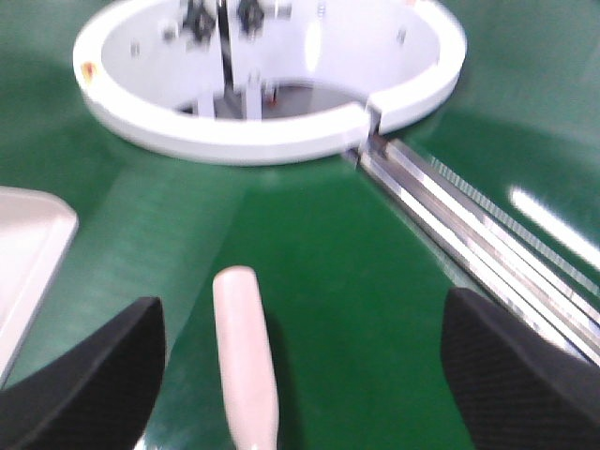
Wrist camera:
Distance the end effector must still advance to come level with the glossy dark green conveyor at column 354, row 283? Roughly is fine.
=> 31 cm
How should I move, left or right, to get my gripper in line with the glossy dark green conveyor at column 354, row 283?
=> right
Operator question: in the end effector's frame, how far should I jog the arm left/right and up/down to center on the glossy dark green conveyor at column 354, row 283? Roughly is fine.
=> 6 cm to the right; 17 cm down
